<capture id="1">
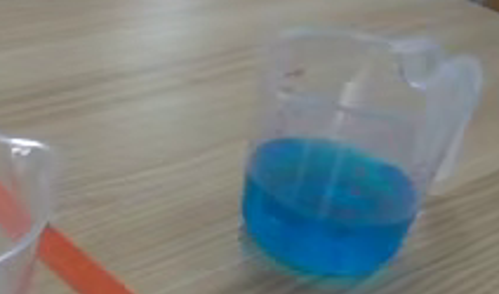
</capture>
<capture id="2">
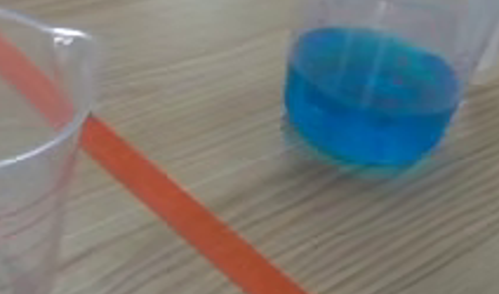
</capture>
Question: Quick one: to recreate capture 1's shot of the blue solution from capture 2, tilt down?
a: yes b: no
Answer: b: no

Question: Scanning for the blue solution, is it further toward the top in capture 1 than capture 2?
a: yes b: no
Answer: b: no

